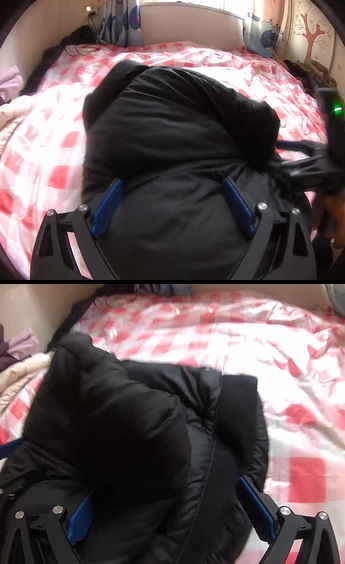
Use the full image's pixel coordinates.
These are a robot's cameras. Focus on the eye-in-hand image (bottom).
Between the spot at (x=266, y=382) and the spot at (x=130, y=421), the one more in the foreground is the spot at (x=130, y=421).
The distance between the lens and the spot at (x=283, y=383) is 231 mm.
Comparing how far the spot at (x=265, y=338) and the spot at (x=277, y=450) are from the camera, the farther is the spot at (x=265, y=338).
